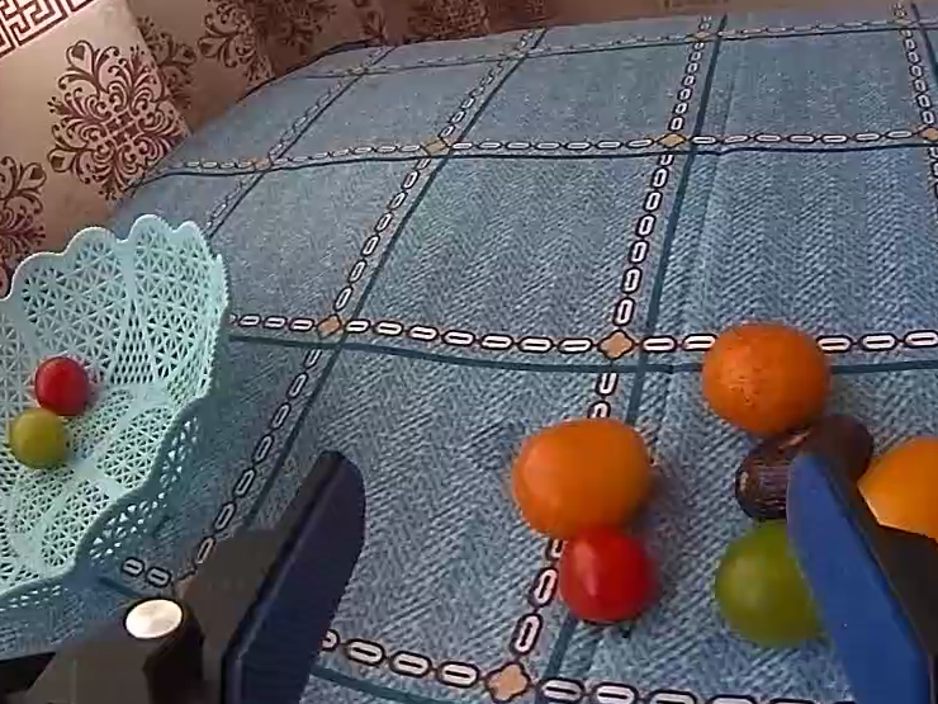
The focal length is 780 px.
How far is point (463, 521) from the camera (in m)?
0.247
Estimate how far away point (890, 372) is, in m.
0.250
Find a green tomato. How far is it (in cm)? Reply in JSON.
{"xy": [762, 593], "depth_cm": 17.8}
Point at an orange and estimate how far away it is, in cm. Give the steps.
Location: (762, 374)
Opposite edges: (702, 379), (828, 379)
Span in the image = 828 - 702 = 126 px
Physical span ≈ 3.9 cm
Depth = focal length * physical span / span in the image = 780 * 3.9 / 126 = 24.1 cm
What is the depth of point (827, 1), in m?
1.168
